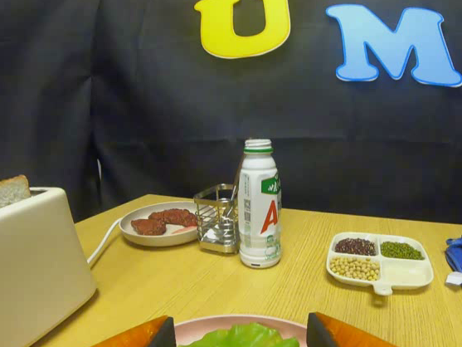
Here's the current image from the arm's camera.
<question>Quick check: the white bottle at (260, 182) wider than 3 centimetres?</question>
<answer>yep</answer>
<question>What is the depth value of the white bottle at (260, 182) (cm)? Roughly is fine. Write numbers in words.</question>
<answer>thirty-five centimetres</answer>
